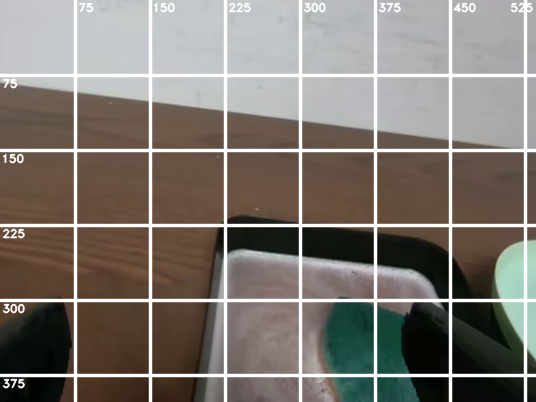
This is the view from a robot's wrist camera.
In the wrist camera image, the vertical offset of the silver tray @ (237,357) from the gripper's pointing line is 141mm down.
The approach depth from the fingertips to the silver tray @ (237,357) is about 108mm.
